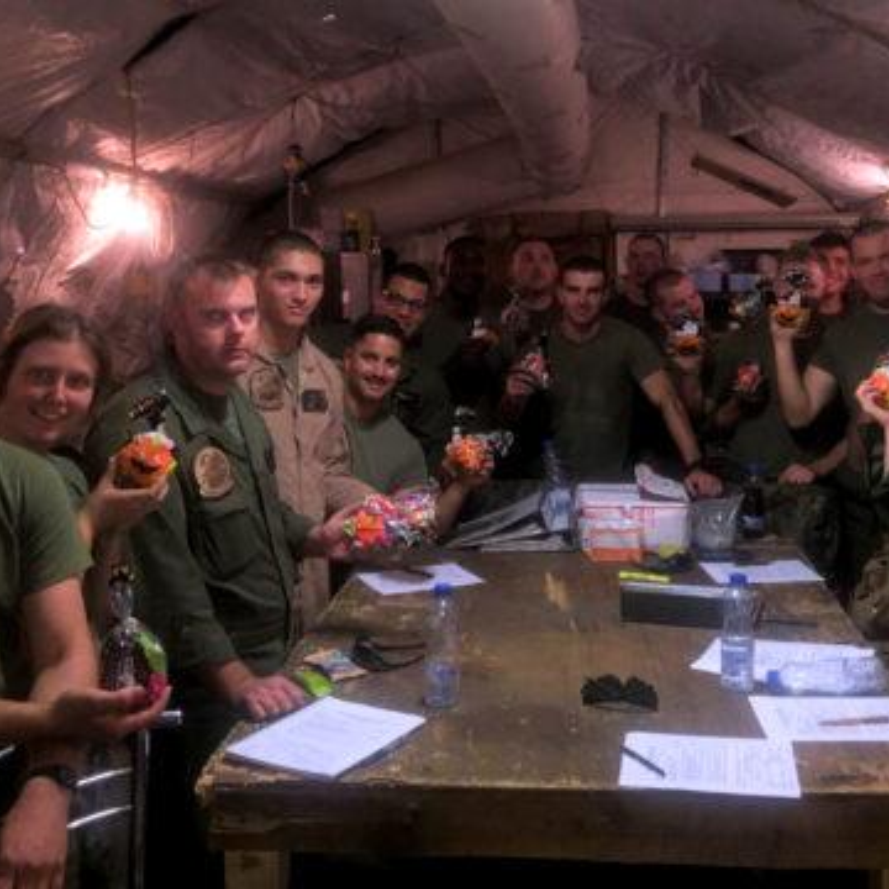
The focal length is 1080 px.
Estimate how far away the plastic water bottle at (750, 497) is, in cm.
414.5
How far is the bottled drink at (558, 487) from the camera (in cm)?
415.6
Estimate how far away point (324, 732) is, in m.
2.182
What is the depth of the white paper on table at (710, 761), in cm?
206.1
